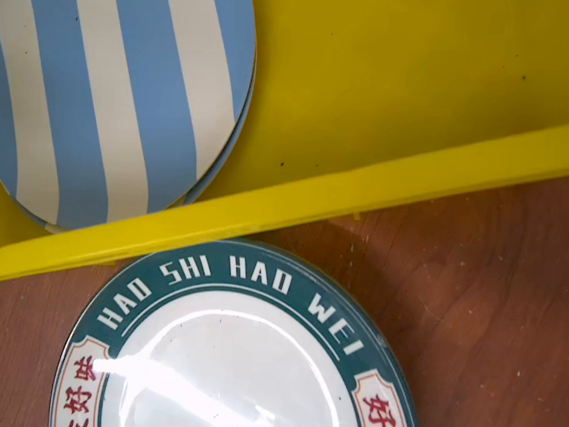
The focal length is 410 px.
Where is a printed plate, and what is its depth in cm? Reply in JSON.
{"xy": [238, 410], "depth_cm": 22.8}
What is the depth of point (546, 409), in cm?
19.8
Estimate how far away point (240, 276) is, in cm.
21.7
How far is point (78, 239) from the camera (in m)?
0.16
